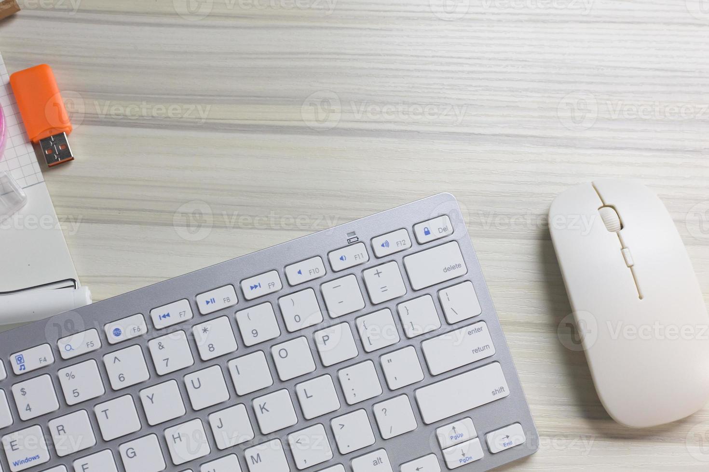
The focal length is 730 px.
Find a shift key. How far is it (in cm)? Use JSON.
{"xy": [461, 393], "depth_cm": 29.3}
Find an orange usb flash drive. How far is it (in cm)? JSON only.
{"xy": [43, 111], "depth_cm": 31.4}
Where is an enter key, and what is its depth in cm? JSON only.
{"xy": [458, 348], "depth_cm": 29.5}
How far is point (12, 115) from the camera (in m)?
0.317
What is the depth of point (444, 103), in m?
0.334
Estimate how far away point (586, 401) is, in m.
0.316
